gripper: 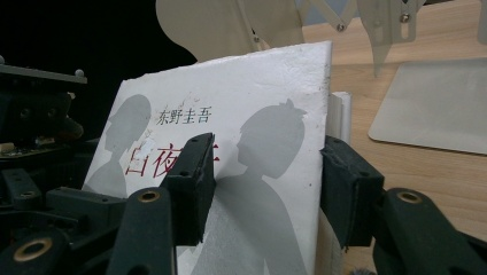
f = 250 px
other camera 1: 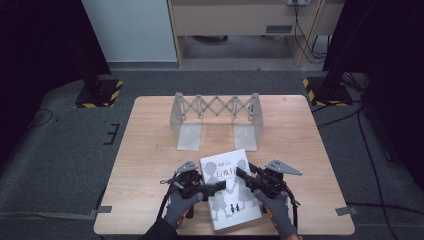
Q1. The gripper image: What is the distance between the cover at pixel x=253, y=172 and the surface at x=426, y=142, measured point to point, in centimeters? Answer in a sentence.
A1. The Euclidean distance from the cover at pixel x=253, y=172 to the surface at x=426, y=142 measures 16.5 cm.

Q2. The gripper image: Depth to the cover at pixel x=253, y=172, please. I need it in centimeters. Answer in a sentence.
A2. The z-distance from the camera to the cover at pixel x=253, y=172 is 10.0 cm.

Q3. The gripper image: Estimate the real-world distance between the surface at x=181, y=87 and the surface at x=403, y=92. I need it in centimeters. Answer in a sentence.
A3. The estimated distance from the surface at x=403, y=92 to the surface at x=181, y=87 is 21.2 cm.

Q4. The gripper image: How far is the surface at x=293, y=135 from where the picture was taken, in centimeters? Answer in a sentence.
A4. The surface at x=293, y=135 has a depth from the camera of 9.7 cm.

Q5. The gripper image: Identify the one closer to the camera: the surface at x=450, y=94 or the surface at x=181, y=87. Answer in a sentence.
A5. Of the surface at x=450, y=94 and the surface at x=181, y=87, nearest the camera position is the surface at x=181, y=87.

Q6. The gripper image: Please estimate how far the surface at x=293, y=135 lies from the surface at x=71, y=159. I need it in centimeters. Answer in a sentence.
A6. The estimated distance from the surface at x=71, y=159 to the surface at x=293, y=135 is 17.0 cm.

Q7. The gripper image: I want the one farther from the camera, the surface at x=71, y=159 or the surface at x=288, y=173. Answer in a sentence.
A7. Of the pair the surface at x=71, y=159 and the surface at x=288, y=173, the one farther out is the surface at x=71, y=159.

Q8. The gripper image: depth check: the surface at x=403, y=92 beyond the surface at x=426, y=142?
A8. yep

